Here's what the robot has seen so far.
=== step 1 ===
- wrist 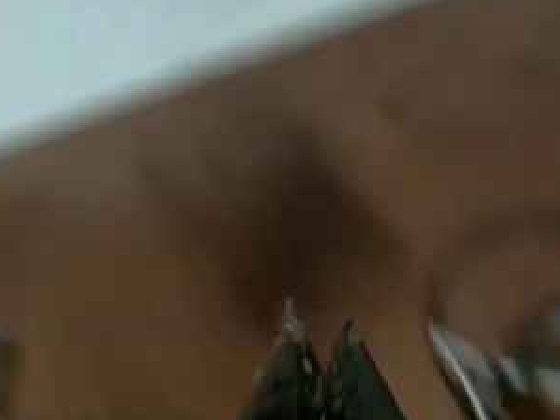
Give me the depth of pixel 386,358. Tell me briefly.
Pixel 386,358 sits 462 mm from the camera.
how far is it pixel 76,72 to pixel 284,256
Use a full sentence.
The vector from pixel 76,72 to pixel 284,256 has a length of 316 mm.
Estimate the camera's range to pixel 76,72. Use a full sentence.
Judging by eye, pixel 76,72 is 662 mm from the camera.
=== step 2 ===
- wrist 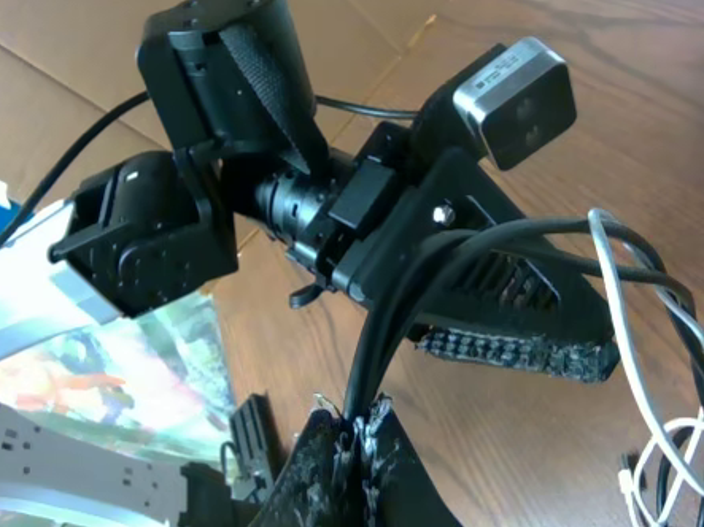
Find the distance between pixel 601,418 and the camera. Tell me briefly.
From the lens, pixel 601,418 is about 414 mm away.
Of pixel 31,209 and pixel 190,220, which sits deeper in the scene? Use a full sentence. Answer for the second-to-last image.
When pixel 31,209 and pixel 190,220 are compared by camera distance, the farther is pixel 31,209.
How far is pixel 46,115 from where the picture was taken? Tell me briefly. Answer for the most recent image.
The distance from the camera to pixel 46,115 is 792 mm.
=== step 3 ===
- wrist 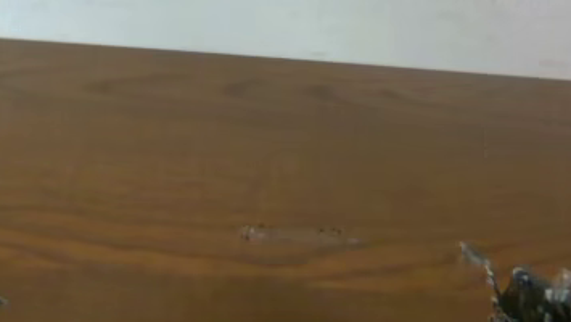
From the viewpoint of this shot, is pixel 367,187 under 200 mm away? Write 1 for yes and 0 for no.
0
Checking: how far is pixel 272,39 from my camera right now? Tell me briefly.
Pixel 272,39 is at a depth of 599 mm.
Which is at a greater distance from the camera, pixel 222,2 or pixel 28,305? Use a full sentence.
In terms of distance to the camera, between pixel 222,2 and pixel 28,305 the larger belongs to pixel 222,2.
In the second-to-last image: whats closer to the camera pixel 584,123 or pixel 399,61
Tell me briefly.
Depth-wise, of pixel 584,123 and pixel 399,61, the nearer is pixel 584,123.
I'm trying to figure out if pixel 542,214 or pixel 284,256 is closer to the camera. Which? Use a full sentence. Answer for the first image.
Looking at pixel 542,214 and pixel 284,256, the camera sits closer to pixel 542,214.
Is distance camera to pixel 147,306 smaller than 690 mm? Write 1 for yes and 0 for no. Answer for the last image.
1
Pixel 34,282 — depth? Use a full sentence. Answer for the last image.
Seen from the camera, pixel 34,282 lies at a depth of 295 mm.
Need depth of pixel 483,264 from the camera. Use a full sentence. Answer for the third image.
Judging by eye, pixel 483,264 is 363 mm from the camera.
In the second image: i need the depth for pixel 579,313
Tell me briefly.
The depth of pixel 579,313 is 164 mm.
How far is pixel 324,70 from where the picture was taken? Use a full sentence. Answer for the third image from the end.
The estimated depth of pixel 324,70 from the camera is 570 mm.
